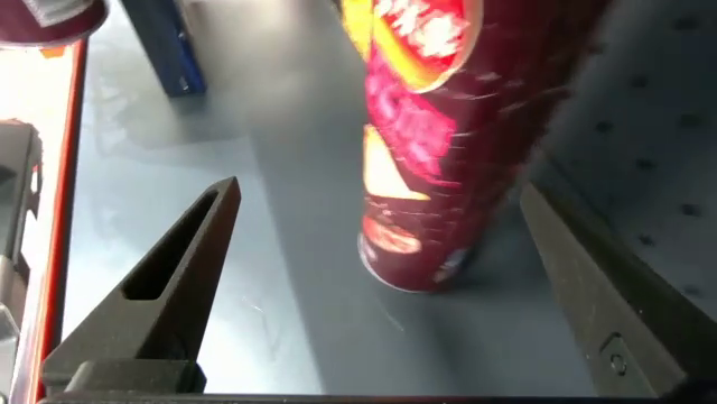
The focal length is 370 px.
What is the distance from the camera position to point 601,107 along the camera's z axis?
17.0cm

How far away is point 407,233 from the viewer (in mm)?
166

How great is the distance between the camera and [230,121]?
0.299m

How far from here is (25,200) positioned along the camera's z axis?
400mm

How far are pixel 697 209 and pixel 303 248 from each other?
0.661 feet

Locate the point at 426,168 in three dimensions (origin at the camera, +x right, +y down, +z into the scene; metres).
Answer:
(0.024, -0.012, 0.129)

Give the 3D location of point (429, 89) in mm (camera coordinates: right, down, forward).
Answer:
(21, -33, 107)

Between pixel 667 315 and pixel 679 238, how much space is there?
11.4 cm

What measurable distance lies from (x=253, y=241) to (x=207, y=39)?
0.762 ft

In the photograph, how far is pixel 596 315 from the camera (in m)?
0.084

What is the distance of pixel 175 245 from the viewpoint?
0.092 metres

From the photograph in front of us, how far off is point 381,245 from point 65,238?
208 millimetres

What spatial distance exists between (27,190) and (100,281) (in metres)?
0.284

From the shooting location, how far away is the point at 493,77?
9.4 cm

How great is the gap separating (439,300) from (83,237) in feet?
0.770

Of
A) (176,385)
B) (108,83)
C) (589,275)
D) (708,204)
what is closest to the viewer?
(176,385)

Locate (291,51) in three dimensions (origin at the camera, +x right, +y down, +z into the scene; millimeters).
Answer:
(-62, -145, 352)

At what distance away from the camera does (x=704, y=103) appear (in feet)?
0.436

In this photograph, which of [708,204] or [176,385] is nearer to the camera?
[176,385]

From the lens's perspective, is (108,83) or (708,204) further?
(108,83)

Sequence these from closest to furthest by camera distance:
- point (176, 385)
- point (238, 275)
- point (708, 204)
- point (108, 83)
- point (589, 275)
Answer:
1. point (176, 385)
2. point (589, 275)
3. point (708, 204)
4. point (238, 275)
5. point (108, 83)

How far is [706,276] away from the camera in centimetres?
15.1

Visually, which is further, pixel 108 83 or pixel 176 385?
pixel 108 83
